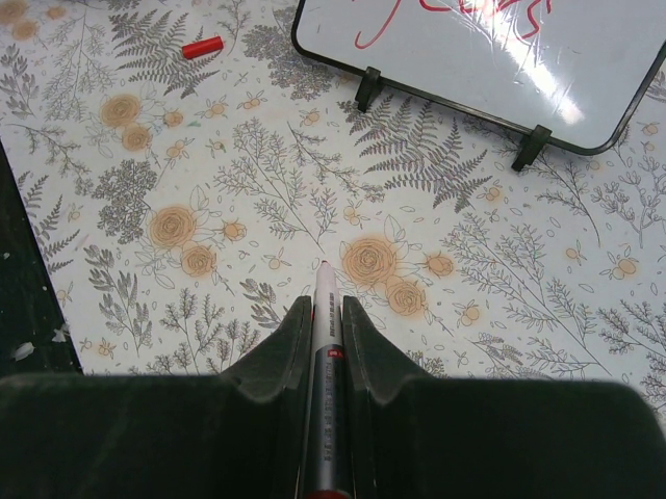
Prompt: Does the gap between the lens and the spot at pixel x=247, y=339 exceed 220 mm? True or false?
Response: true

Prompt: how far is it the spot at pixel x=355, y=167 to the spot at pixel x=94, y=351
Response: ~261 mm

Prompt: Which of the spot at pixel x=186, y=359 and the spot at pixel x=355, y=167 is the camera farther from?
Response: the spot at pixel x=355, y=167

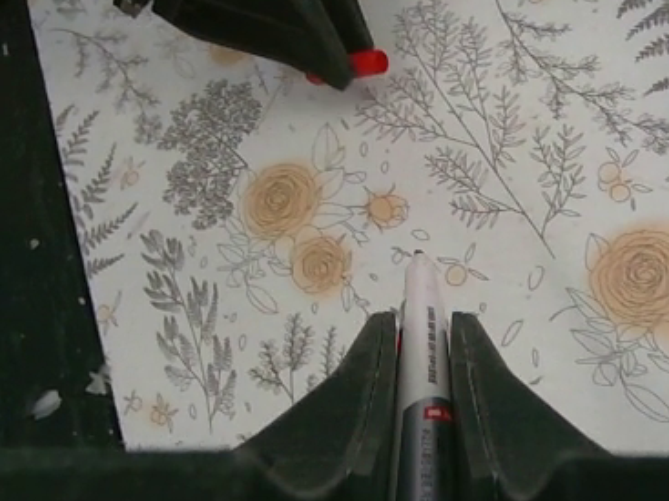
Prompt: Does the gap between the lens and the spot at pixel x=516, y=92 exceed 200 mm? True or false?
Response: true

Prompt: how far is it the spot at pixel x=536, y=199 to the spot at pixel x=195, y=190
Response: ~172 mm

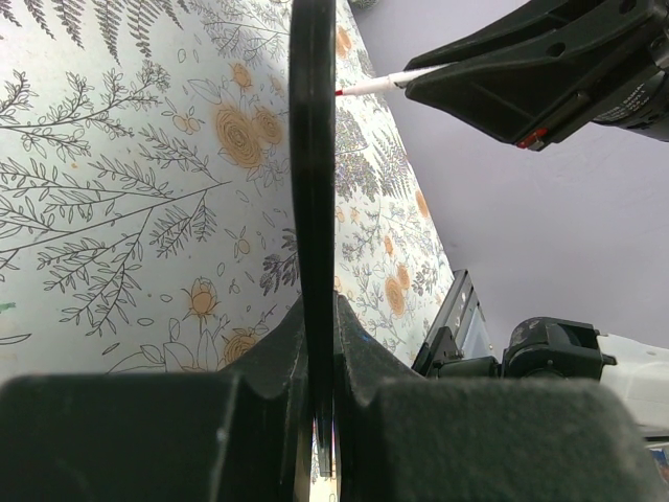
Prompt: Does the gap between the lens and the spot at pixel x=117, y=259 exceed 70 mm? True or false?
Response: true

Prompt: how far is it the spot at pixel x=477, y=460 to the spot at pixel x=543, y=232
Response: ~652 mm

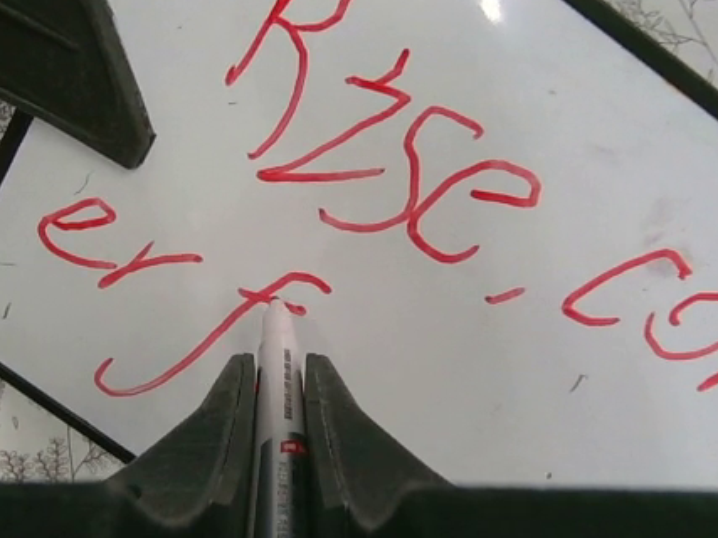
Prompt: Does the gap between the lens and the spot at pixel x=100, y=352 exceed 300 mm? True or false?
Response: false

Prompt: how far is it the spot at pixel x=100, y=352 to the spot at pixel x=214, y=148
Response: ~84 mm

